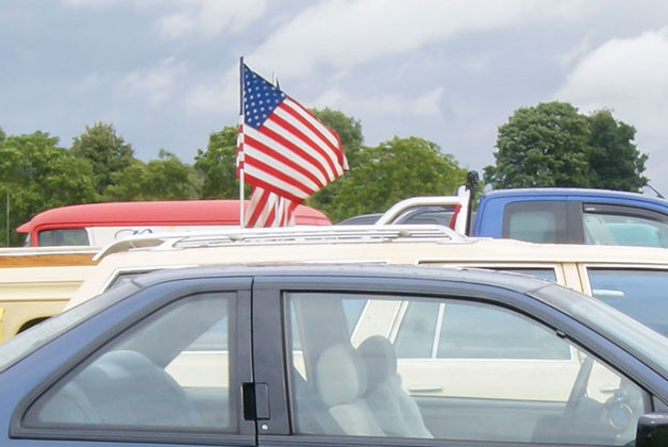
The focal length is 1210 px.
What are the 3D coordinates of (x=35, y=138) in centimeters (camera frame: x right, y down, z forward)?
(-1157, -328, 4904)

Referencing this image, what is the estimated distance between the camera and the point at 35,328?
4475 mm

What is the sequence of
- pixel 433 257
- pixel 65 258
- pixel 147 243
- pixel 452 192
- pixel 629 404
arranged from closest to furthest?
pixel 629 404 < pixel 433 257 < pixel 147 243 < pixel 65 258 < pixel 452 192

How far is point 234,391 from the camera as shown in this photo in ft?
12.7

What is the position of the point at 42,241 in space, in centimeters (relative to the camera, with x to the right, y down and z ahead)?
(-556, 35, 2400)

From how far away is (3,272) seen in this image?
11.2m

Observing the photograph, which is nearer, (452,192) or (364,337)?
(364,337)

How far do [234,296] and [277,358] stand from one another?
0.87 ft

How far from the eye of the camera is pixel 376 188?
159 feet

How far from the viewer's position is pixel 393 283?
13.0 feet

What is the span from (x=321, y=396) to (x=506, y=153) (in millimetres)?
70523

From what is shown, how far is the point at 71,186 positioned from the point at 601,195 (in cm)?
4099

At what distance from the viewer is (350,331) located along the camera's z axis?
3.93 metres

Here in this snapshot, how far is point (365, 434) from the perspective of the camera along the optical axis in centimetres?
375

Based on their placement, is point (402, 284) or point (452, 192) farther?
point (452, 192)

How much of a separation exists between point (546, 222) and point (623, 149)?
69.9 meters

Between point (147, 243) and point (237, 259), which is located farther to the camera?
point (147, 243)

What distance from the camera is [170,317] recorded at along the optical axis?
4035 mm

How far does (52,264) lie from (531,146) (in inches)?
2454

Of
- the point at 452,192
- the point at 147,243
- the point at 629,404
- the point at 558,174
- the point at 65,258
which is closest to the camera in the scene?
the point at 629,404

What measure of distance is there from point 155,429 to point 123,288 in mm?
619

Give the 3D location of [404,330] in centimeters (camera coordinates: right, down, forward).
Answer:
(23, 34, 388)

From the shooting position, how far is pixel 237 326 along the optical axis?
13.0 ft
